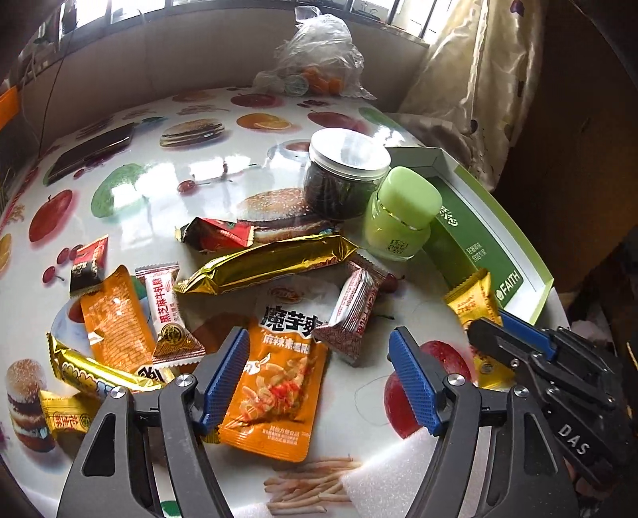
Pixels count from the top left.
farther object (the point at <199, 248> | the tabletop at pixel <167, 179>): the tabletop at pixel <167, 179>
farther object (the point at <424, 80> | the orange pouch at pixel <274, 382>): the point at <424, 80>
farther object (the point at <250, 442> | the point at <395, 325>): the point at <395, 325>
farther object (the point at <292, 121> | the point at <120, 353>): the point at <292, 121>
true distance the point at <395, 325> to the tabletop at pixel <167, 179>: 257 mm
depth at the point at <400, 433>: 129 mm
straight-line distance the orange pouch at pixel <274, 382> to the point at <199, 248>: 106 mm
